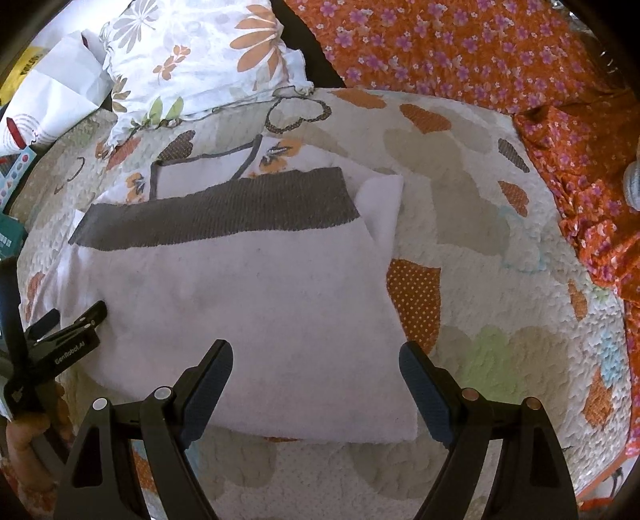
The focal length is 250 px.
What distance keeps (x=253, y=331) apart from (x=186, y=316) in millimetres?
62

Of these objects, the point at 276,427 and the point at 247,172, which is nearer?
the point at 276,427

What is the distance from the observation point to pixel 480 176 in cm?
25.8

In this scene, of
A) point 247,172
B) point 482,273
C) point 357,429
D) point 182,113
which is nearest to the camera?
point 357,429

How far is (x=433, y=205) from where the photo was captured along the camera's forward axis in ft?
0.785

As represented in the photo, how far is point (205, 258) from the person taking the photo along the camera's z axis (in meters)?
0.194

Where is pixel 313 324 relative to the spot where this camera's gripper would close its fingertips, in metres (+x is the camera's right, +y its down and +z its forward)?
(-0.003, -0.003, 0.038)

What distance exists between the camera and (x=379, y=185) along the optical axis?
21.3 cm

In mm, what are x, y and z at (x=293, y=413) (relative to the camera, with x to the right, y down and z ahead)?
(-15, 89, 140)

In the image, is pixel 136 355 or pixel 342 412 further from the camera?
pixel 136 355

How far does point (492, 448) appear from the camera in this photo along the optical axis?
129 mm

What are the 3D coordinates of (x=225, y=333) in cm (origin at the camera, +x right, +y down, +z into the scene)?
(-6.7, 4.4, 17.2)

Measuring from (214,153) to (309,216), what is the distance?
196 mm

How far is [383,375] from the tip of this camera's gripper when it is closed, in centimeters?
5.3

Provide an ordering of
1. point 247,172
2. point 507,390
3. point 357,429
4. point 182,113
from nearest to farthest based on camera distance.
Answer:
point 357,429
point 507,390
point 247,172
point 182,113

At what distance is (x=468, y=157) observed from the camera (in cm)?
27.0

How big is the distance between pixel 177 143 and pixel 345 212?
0.314m

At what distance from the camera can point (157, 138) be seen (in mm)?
322

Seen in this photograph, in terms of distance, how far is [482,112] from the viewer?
13.31 inches

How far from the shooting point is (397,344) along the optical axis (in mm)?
152

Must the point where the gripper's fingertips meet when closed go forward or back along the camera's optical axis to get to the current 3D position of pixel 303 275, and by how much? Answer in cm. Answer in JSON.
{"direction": "forward", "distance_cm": 5.4}

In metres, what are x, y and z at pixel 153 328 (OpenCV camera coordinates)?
(-0.142, 0.046, 0.177)

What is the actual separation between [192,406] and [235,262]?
13.8cm

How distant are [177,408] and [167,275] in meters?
0.160

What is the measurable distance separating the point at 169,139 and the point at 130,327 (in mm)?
323

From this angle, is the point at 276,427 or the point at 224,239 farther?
the point at 224,239

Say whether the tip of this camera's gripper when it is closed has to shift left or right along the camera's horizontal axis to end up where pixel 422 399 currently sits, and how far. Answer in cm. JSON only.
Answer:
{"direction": "right", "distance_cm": 4.1}
